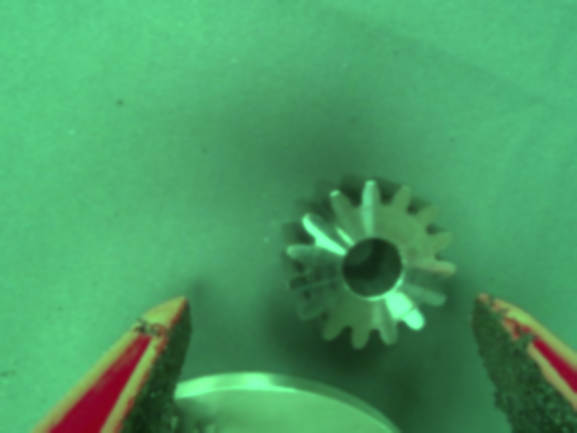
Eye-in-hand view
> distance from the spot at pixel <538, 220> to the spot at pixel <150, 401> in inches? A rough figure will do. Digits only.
4
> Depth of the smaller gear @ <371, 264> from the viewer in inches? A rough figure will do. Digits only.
4
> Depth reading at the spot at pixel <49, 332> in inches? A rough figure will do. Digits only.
4
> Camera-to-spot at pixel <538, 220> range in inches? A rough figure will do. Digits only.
5
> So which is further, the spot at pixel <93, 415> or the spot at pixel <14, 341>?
spot at pixel <14, 341>
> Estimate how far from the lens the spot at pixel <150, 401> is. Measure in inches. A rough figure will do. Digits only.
3
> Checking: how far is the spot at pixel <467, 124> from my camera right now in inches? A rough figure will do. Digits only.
4
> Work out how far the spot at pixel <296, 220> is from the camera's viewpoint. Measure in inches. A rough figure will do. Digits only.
4
